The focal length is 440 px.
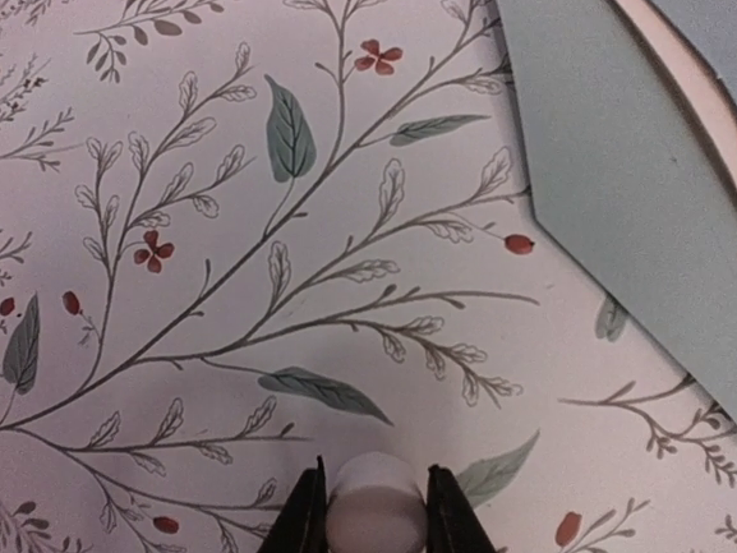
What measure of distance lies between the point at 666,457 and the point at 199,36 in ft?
0.660

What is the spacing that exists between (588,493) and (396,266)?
8.7 centimetres

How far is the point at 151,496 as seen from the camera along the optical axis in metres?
0.105

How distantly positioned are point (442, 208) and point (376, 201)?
18 mm

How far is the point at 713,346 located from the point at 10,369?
22.8cm

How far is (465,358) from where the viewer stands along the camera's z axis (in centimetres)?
11.0

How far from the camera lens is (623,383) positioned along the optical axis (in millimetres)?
108

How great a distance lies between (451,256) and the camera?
0.113 meters

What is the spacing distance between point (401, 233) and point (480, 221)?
0.022 m

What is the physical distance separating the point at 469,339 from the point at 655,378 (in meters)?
0.061

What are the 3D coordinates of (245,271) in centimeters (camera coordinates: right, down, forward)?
(-3.3, -0.1, 11.3)

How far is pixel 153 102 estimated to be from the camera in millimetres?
119

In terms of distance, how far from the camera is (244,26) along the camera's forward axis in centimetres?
12.2

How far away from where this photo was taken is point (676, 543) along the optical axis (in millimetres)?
101

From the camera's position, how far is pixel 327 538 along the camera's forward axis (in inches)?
2.78

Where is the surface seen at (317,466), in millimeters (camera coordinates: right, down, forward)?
(-13, 50, 106)

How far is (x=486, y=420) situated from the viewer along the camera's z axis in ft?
0.353

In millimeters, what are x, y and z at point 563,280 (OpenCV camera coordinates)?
(54, 1, 112)
